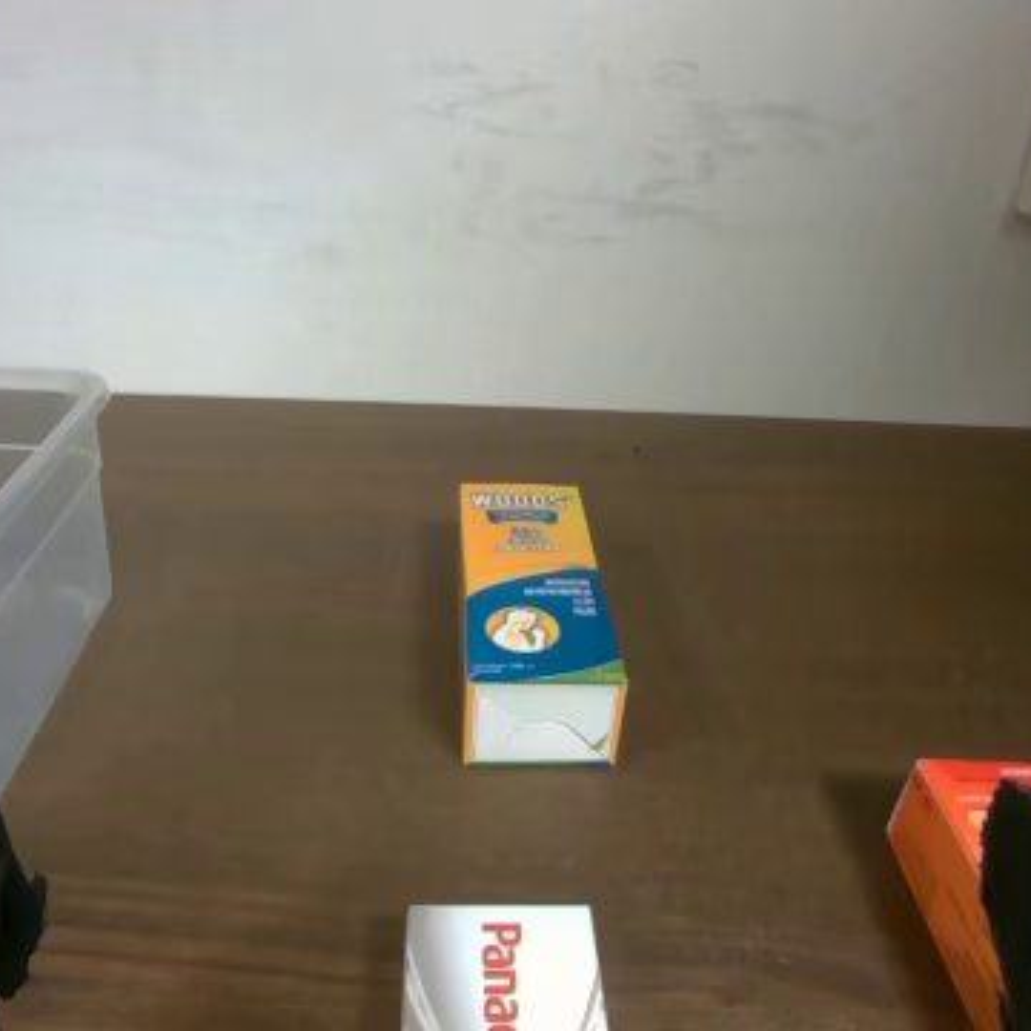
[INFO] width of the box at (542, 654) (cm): 5.5
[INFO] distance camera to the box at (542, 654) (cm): 33.4
